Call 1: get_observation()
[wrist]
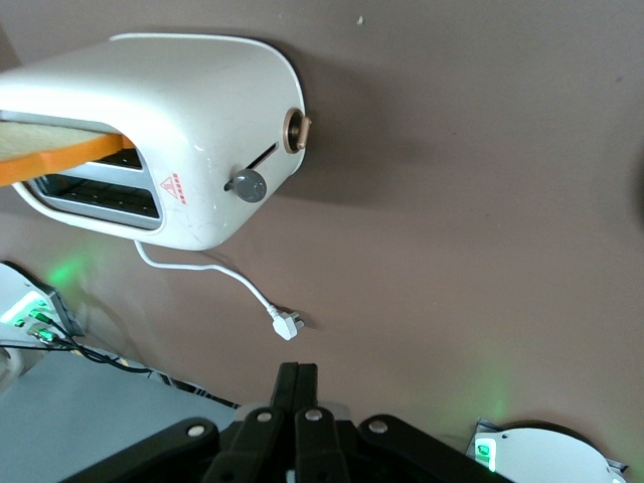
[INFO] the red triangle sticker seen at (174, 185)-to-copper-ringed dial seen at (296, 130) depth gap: 0.08 m.
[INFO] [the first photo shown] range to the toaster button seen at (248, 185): 0.26 m.
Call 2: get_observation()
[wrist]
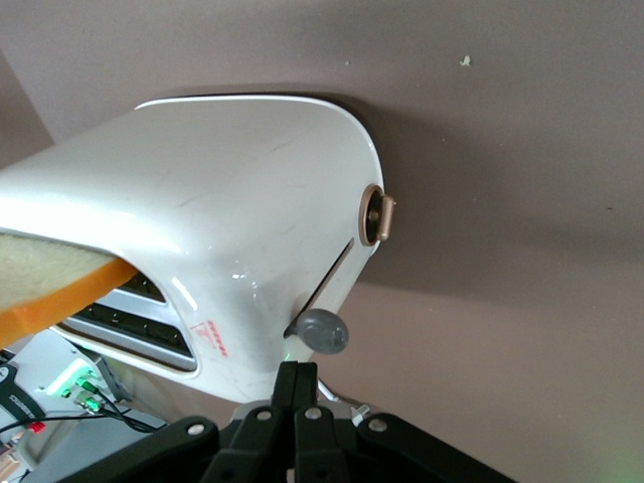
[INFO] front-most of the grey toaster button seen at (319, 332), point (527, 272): The grey toaster button seen at (319, 332).
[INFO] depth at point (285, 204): 0.18 m.
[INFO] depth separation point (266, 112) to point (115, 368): 0.55 m.
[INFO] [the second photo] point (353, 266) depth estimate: 0.24 m.
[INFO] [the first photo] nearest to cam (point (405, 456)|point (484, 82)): Point (405, 456).
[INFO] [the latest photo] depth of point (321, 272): 0.20 m.
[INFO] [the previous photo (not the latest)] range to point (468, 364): 0.50 m.
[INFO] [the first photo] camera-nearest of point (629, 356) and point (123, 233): Point (123, 233).
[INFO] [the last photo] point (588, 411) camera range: 0.32 m.
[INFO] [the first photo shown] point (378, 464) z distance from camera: 0.10 m.
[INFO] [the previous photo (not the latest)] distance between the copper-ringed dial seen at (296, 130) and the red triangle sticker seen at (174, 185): 0.12 m.
